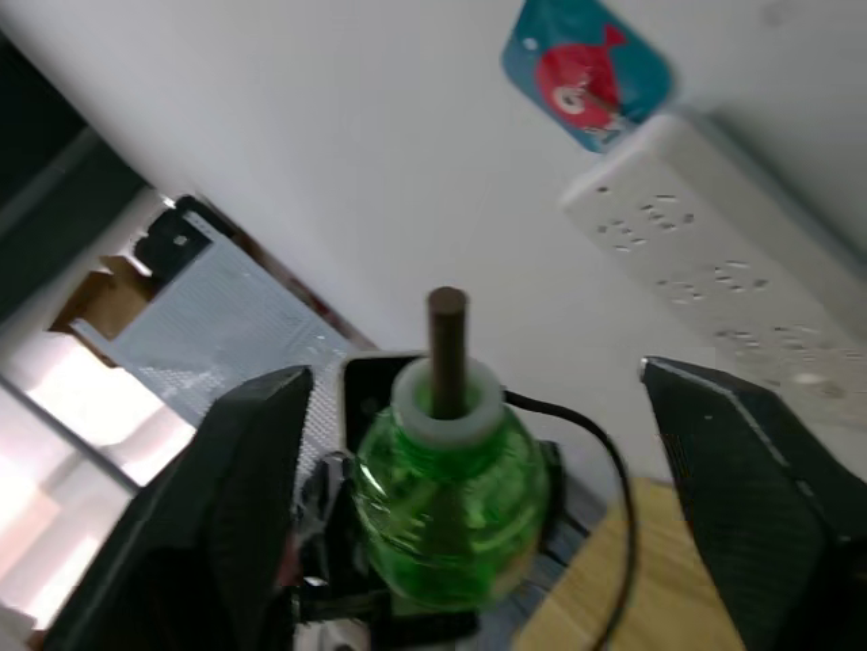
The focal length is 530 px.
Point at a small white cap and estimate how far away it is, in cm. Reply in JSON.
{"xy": [465, 433], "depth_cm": 9.6}
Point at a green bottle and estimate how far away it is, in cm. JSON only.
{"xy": [450, 491], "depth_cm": 10.0}
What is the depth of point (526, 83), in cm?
26.2
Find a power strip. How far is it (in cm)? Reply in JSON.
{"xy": [682, 209], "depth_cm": 21.6}
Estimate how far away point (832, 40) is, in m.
0.160
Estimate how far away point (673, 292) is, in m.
0.266
